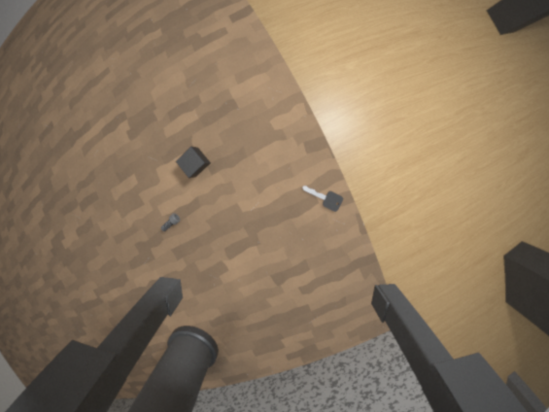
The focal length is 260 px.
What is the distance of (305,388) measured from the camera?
476mm

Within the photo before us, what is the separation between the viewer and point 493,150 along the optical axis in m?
0.917

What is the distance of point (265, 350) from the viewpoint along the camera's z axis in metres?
0.385

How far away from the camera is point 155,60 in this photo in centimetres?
31.9

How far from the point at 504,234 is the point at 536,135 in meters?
0.614

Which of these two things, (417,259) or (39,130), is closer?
(39,130)

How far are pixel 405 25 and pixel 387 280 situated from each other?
116.1 cm

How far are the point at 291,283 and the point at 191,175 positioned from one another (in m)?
0.204

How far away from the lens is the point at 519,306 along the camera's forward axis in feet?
2.924

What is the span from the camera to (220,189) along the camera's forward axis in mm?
345

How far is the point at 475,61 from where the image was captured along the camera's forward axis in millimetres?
851

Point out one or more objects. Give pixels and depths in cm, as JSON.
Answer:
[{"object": "bolt", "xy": [170, 222], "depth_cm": 34.5}, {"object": "cube", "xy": [192, 161], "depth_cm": 31.2}, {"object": "key", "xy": [327, 198], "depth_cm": 33.6}]

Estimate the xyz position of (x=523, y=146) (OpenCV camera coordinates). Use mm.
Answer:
(1319, -333, 894)

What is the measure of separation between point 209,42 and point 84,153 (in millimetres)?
272

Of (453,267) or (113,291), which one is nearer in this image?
(113,291)

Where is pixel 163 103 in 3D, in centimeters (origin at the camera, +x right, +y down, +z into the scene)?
(-15.9, -14.9, 33.0)

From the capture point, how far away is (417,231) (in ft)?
3.300

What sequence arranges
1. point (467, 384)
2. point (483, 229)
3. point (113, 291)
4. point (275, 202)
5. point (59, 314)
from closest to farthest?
point (467, 384) < point (275, 202) < point (113, 291) < point (59, 314) < point (483, 229)
